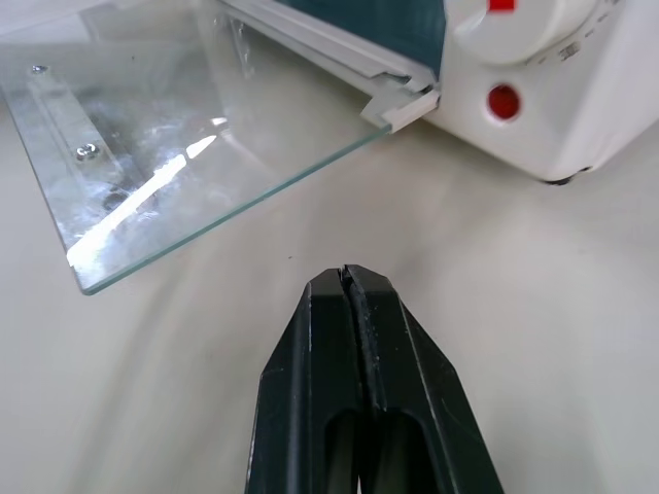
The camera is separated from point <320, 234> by 17.3 centimeters.
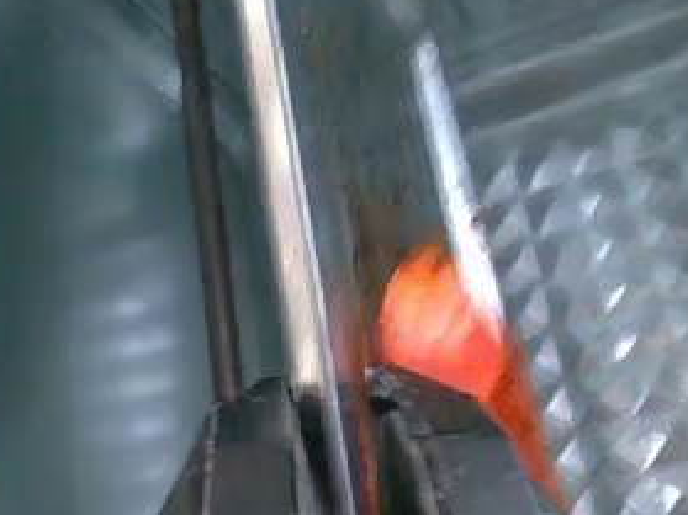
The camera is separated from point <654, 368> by 24.5 centimeters.
